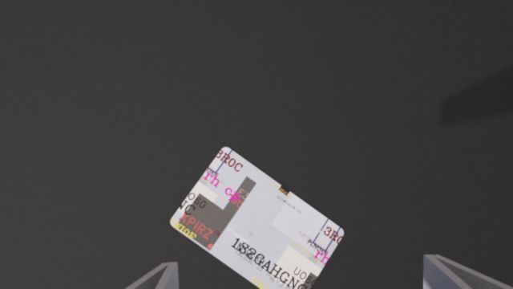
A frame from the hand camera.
Question: What distance along the pointing axis separates the jaws from the card? I need it in mm. Just the number.
Answer: 147

Question: Please estimate the fingertips' distance from pixel (147, 187). I need it in mm. Just the number.
Answer: 163

Question: Euclidean distance, fingertips → pixel (294, 49)? I need it in mm. Just the number.
Answer: 195

Question: how far left-right is the card relative to the hand
I need it in mm.
Answer: left 10

Question: Left or right: which way must the jaws travel to line up with pixel (5, 270)?
Answer: left

Question: After going 90 millimetres forward, am I still short of pixel (5, 270)? Return a boolean.
Answer: true

